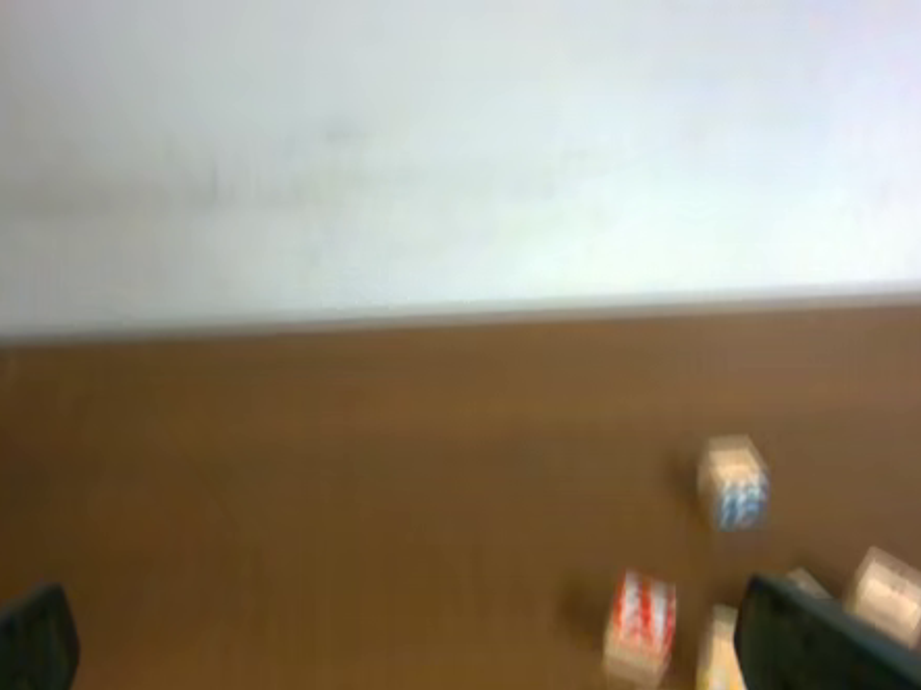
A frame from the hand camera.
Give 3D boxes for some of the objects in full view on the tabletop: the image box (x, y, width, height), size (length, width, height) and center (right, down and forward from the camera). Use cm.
red and white box: [605, 572, 71, 116]; [6.5, 3.5, 3.2]; [10.3, 15.2, 38.3] cm
beige block: [696, 436, 73, 94]; [8.2, 4.5, 3.2]; [18.5, 8.2, 47.2] cm

